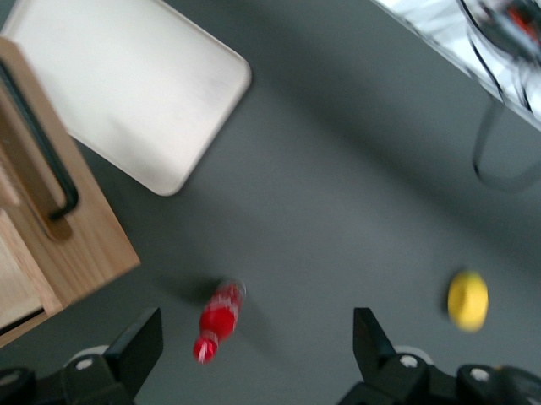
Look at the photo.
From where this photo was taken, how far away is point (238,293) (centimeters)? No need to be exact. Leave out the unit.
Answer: 55
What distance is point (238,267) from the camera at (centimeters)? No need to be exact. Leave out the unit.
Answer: 58
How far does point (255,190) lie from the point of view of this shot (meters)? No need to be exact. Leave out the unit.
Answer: 0.56
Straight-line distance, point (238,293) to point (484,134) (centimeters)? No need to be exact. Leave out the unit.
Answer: 48
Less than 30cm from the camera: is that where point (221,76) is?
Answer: No.
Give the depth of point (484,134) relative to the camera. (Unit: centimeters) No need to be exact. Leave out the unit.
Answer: 53
